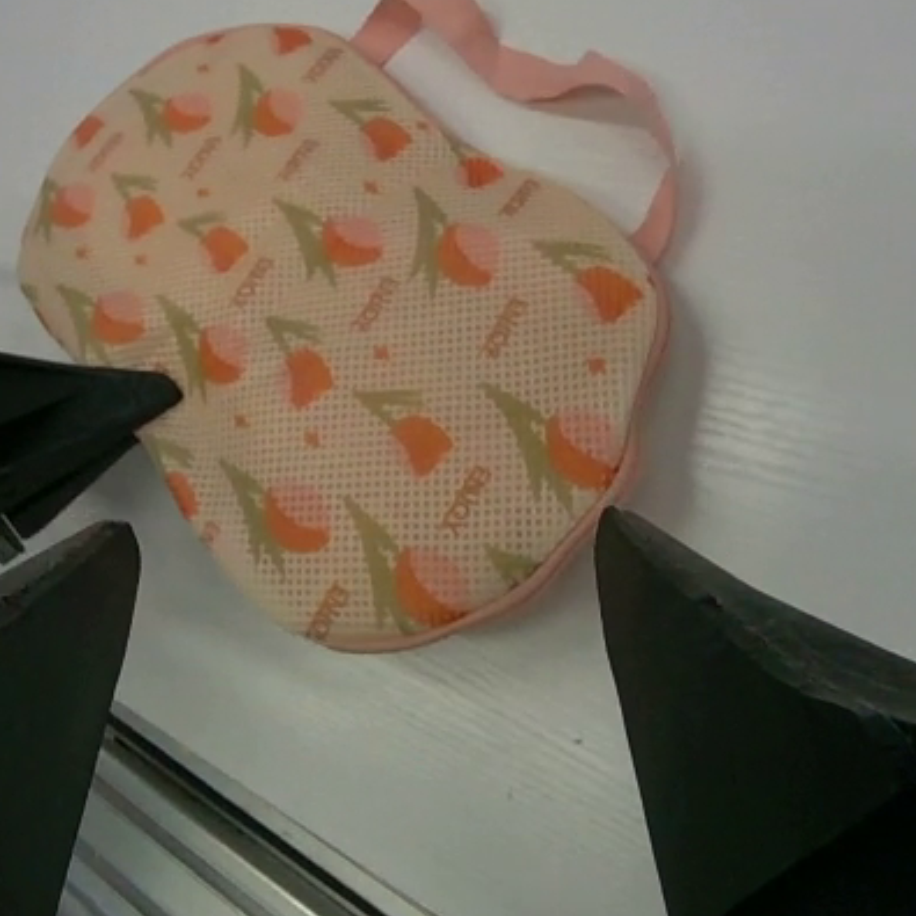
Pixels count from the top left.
the bag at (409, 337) depth from viewpoint = 31 centimetres.
L/R offset from the fingertips to the pink strap = 6 centimetres to the right.
the pink strap approach-axis distance ahead of gripper = 25 centimetres.
left or right from the jaws to the bag = Right.
